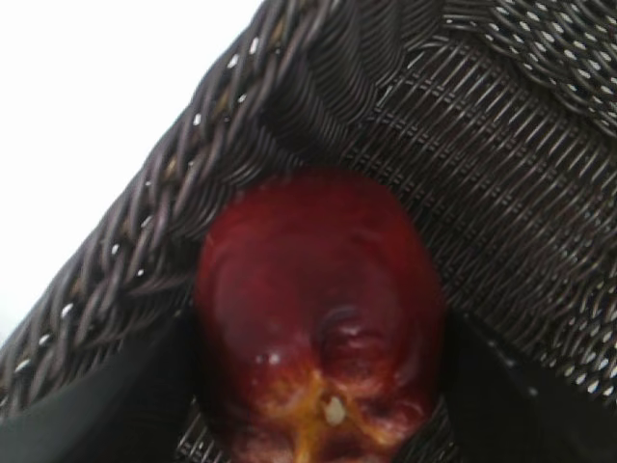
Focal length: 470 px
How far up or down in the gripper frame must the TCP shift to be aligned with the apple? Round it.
Up by 0.02 m
